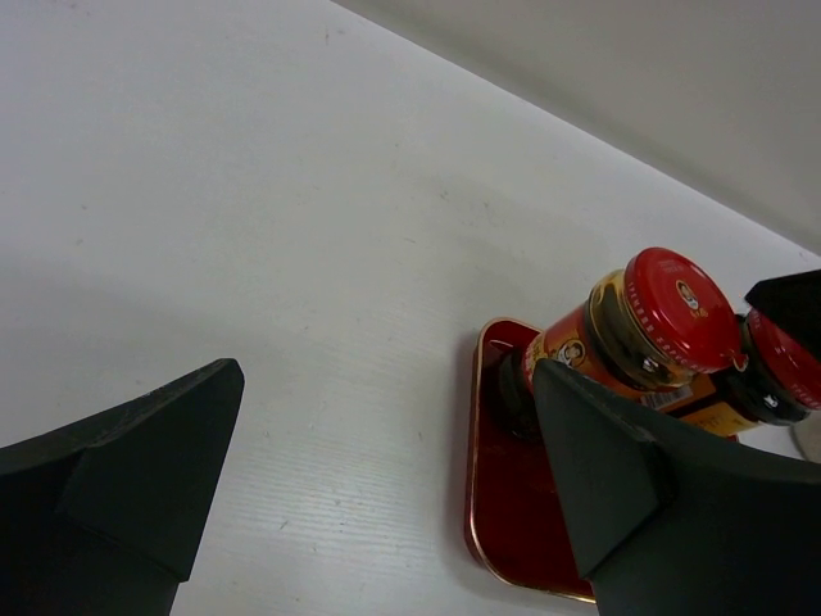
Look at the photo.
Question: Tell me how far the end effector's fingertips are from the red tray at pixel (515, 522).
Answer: 187 millimeters.

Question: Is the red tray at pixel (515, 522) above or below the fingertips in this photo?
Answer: Below.

